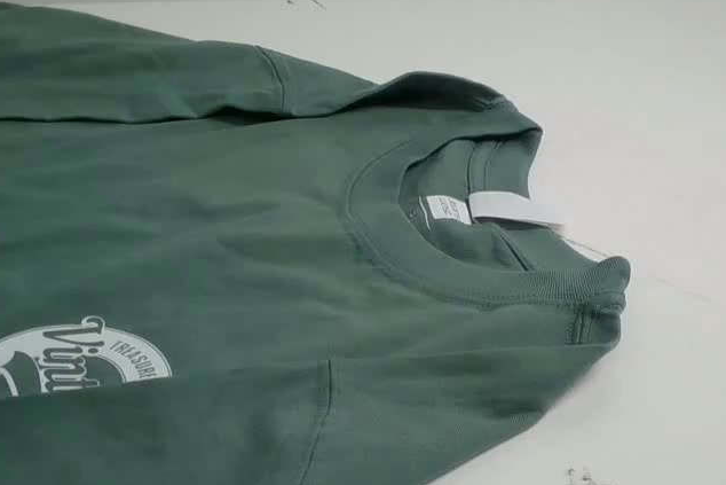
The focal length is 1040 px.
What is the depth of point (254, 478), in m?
0.34
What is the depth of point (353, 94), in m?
0.59
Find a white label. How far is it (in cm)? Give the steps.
Location: (490, 204)
Endpoints: (468, 201), (553, 212)
Size in the image = sqrt((553 - 468)^2 + (212 - 201)^2) = 86 px
True size ≈ 4.1 cm
Depth = focal length * true size / size in the image = 1040 * 4.1 / 86 = 49.6 cm
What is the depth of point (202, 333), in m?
0.41
